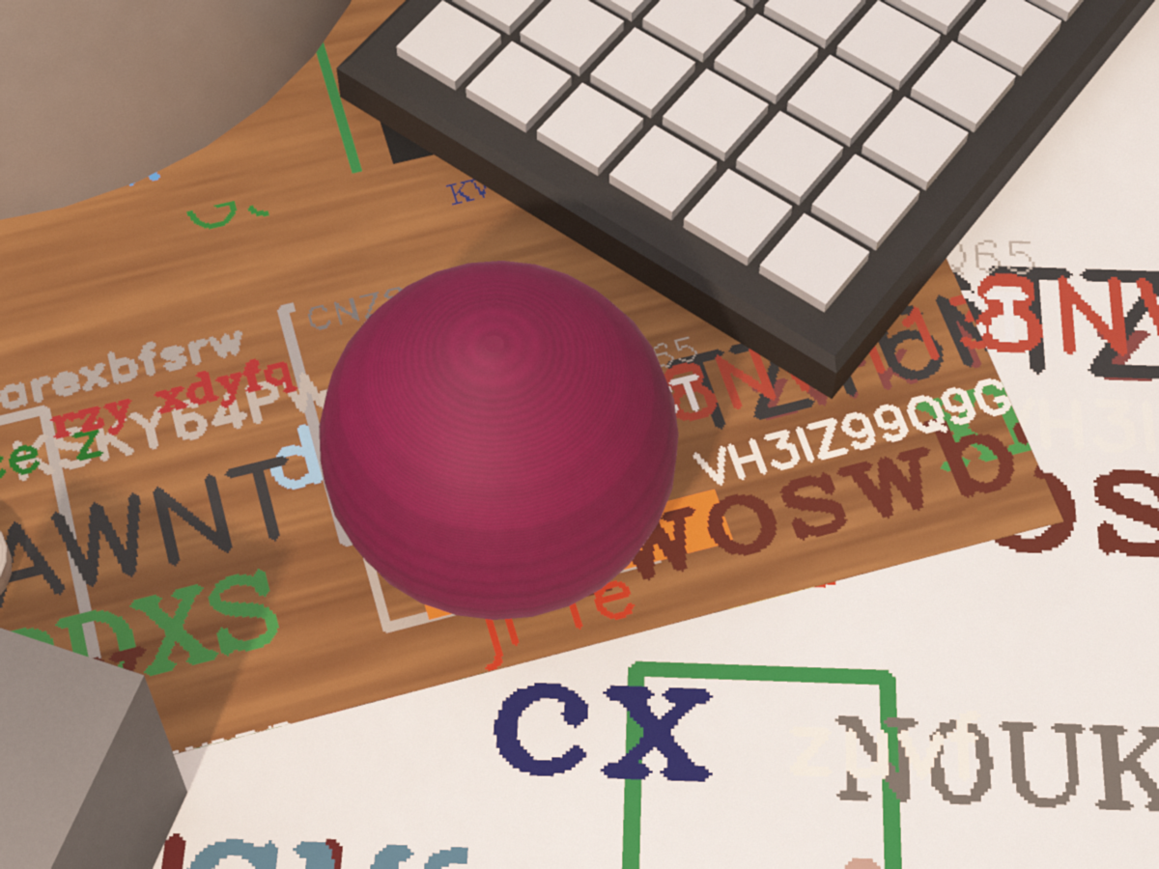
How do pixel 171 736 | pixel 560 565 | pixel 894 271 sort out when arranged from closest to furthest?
pixel 560 565, pixel 171 736, pixel 894 271

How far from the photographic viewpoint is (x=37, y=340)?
1.620 feet

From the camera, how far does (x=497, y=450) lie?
0.41m

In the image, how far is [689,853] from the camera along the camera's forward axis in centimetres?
43.8

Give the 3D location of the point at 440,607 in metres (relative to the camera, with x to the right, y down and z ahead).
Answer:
(-0.025, 0.032, 0.436)

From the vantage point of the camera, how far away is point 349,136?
521 millimetres

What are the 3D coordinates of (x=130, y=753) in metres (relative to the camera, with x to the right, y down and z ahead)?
(-0.076, 0.054, 0.404)

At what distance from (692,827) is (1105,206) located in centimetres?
16.9

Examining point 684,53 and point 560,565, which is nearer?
point 560,565

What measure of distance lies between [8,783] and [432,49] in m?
0.20

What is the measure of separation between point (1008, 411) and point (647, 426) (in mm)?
98

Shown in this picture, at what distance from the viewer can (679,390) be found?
0.49 meters

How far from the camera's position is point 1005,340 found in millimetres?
495

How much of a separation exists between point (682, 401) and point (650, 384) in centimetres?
6.0

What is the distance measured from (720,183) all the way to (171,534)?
13.3 centimetres

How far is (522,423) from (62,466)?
0.12 metres

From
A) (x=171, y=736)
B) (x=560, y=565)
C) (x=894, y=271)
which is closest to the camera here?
(x=560, y=565)

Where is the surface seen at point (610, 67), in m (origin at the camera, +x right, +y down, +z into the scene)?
(0.007, -0.079, 0.509)

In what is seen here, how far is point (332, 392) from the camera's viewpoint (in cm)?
43.1

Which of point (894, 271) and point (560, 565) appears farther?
point (894, 271)

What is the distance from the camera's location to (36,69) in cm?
47.1

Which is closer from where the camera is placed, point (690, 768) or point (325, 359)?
point (690, 768)

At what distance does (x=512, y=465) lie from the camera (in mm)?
410
